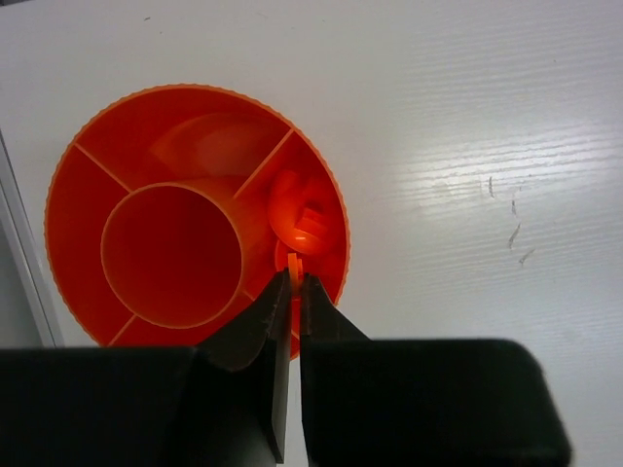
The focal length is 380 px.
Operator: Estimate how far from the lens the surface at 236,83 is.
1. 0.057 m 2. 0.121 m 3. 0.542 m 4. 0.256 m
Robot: 4. 0.256 m
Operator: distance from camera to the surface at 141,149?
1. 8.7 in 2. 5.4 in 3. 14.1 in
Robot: 1. 8.7 in
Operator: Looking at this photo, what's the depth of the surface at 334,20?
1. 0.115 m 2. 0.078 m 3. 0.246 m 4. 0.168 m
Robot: 3. 0.246 m
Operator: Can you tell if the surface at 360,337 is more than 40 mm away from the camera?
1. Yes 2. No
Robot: 1. Yes
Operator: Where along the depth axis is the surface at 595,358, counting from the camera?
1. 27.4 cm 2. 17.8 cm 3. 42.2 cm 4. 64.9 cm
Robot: 1. 27.4 cm
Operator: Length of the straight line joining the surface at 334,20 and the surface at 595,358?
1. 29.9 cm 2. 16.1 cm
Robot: 1. 29.9 cm
